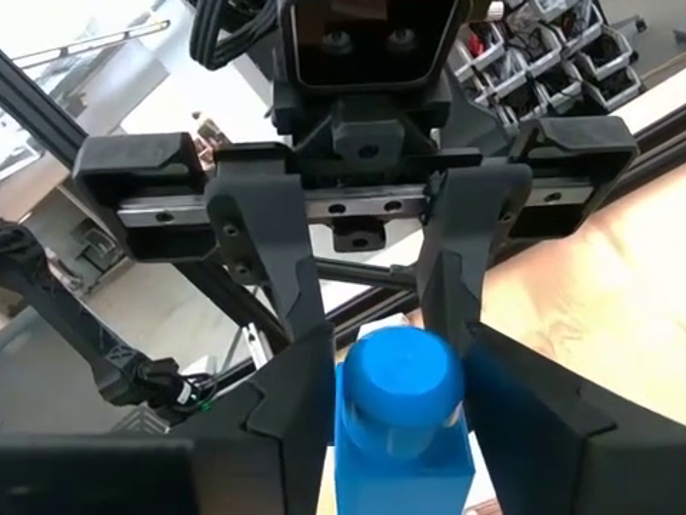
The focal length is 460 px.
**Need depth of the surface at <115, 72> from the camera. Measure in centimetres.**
435

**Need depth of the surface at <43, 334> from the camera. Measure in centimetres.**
101

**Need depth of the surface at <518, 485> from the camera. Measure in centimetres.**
7

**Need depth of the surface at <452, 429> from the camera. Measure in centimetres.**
10

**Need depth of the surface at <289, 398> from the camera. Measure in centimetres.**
7

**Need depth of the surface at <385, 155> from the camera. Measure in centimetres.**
15

